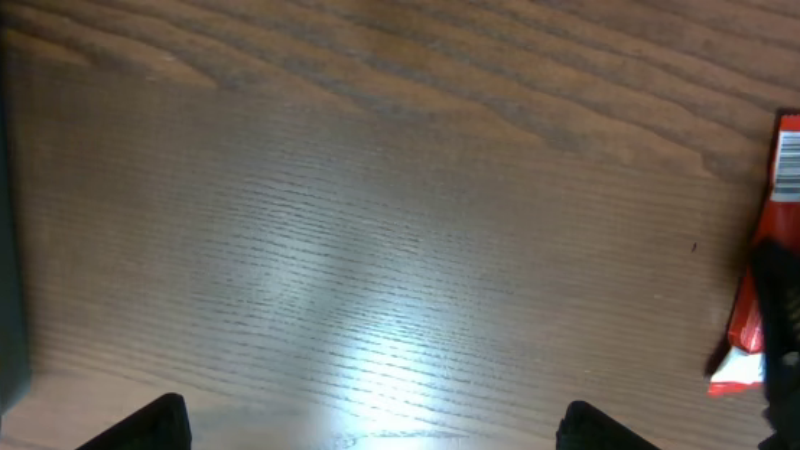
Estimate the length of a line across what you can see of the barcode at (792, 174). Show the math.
Actual span ≈ 3.3 cm
Edge pixels: (789, 201), (797, 132)
Apparent span = √((797 − 789)² + (201 − 132)²) = 69 px
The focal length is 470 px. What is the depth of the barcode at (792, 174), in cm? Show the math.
Distance = focal length × actual span ÷ apparent span = 470 × 3.3 ÷ 69 = 22.5 cm
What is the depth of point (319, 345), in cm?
27.5
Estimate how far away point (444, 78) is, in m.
0.22
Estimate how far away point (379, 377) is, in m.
0.28
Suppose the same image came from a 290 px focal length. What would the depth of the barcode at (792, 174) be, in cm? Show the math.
Distance = focal length × actual span ÷ apparent span = 290 × 3.3 ÷ 69 = 13.9 cm
